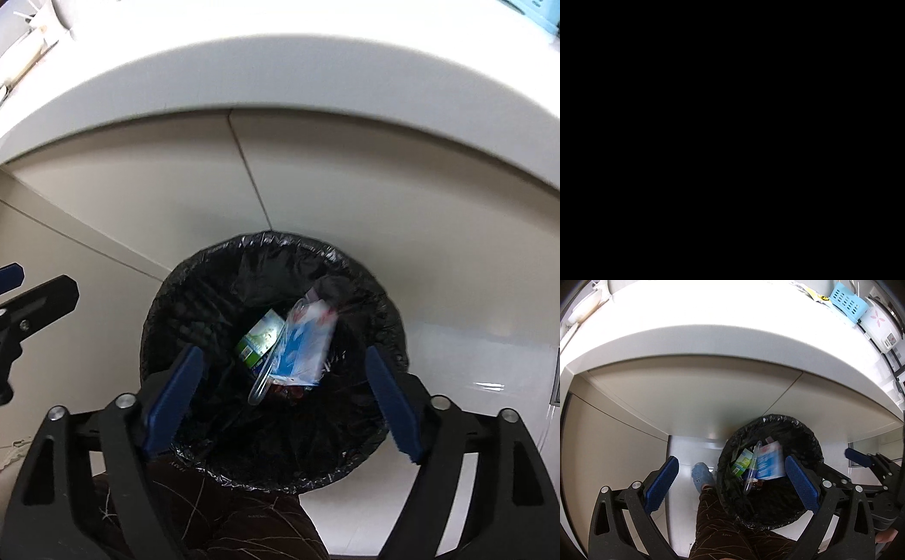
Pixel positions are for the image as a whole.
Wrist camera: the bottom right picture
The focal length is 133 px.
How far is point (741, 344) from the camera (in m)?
0.104
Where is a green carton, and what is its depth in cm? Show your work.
Pixel: (742, 463)
Edges: (734, 474), (751, 451)
Apparent span = √((751 − 734)² + (474 − 451)²) = 29 px
Physical span ≈ 10.4 cm
Depth = focal length × physical span ÷ apparent span = 133 × 10.4 ÷ 29 = 47.7 cm
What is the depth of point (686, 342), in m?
0.101
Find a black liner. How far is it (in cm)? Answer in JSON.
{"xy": [807, 430], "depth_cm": 29.6}
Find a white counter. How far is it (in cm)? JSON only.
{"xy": [710, 344], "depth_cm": 10.5}
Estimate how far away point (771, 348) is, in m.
0.105
